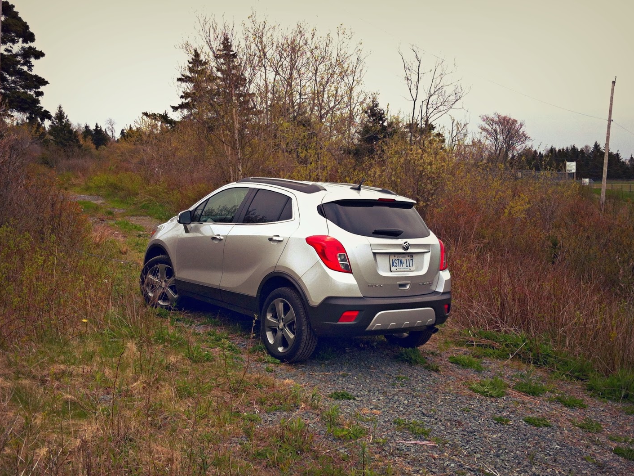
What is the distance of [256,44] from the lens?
1769 cm

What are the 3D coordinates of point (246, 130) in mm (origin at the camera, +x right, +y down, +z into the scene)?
(-2225, -3415, 16948)

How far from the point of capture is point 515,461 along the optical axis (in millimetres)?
3773

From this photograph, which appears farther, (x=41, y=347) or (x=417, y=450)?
(x=41, y=347)

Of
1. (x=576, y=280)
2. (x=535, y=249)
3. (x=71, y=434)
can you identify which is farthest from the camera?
(x=535, y=249)

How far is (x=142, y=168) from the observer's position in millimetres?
29446

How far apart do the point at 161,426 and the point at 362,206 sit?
2.82 meters

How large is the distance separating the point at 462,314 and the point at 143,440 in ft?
17.2

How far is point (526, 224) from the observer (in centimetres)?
1490

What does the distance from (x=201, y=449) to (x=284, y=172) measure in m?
14.5

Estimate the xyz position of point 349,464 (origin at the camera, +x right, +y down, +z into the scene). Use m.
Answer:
(0.21, 1.45, 3.44)

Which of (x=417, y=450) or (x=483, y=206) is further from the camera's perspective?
(x=483, y=206)

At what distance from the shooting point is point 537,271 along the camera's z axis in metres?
9.17

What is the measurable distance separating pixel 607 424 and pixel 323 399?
2.44 meters

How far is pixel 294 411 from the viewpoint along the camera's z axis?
426 centimetres

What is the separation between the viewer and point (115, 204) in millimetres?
23630

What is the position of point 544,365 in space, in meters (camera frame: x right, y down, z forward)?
(2.64, 1.48, 6.25)

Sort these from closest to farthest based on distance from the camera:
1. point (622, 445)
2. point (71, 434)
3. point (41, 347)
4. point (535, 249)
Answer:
point (71, 434), point (622, 445), point (41, 347), point (535, 249)

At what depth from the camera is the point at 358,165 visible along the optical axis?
59.3 feet

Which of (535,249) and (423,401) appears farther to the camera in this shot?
(535,249)

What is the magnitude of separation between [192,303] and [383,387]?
3.32 metres

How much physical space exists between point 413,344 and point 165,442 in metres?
3.52

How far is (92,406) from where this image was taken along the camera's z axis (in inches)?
154
